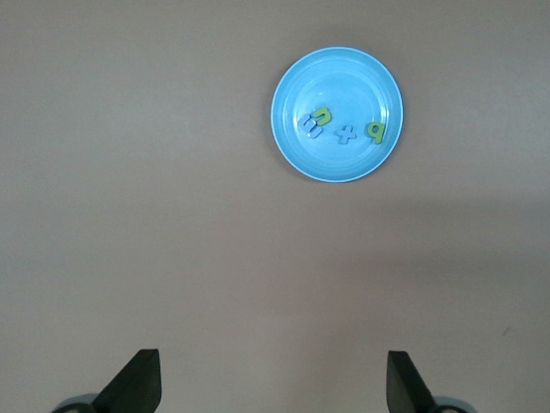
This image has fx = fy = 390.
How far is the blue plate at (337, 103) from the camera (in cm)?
57.6
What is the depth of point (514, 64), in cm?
58.4
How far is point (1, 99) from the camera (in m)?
0.616
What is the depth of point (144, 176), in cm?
63.3
